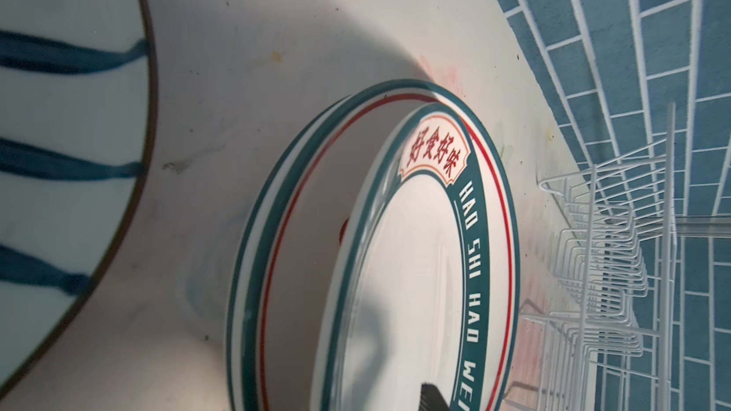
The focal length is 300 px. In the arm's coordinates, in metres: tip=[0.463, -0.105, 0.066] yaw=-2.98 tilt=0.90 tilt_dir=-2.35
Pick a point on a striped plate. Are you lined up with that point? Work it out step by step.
Striped plate: at (47, 122)
Going straight down, the gripper lands at: (287, 354)
Error right in the picture ≈ -0.071 m
Error up in the picture ≈ 0.076 m
Picture right, in the arm's axes = (cos(yaw), sin(yaw)) = (cos(-2.98), sin(-2.98)) = (-0.987, -0.161)
Picture up, in the arm's axes = (-sin(yaw), cos(yaw)) = (0.161, -0.987)
Move = error right · picture right + error up · picture up = -0.071 · (-0.987, -0.161) + 0.076 · (0.161, -0.987) = (0.082, -0.064) m
Target = tip + move = (0.463, -0.105) + (0.082, -0.064) = (0.545, -0.169) m
Length of the move = √(0.082² + (-0.064)²) = 0.104 m
Lined up (within 0.02 m)? 0.104 ≥ 0.02, so no
